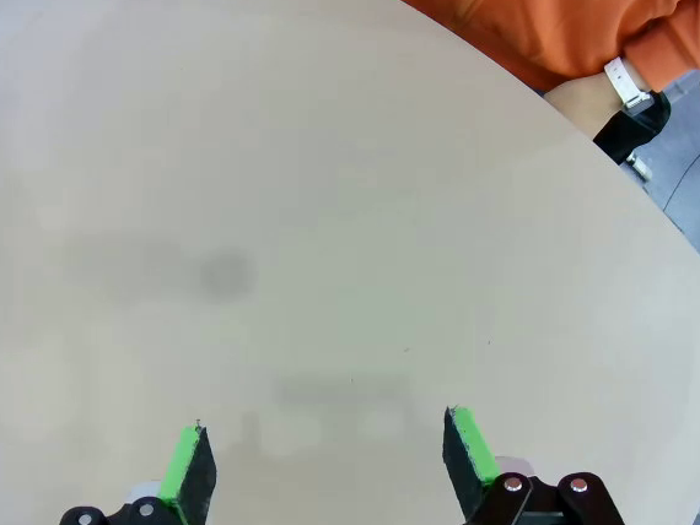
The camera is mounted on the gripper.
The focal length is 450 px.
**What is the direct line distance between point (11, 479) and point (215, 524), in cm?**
16.3 centimeters.

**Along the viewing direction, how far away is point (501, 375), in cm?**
24.9 centimeters.

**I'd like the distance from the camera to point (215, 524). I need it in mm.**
229 millimeters.

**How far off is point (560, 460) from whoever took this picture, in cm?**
23.9 centimeters.

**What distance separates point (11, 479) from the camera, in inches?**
9.0 inches.

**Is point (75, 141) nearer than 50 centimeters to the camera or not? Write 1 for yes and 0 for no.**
1

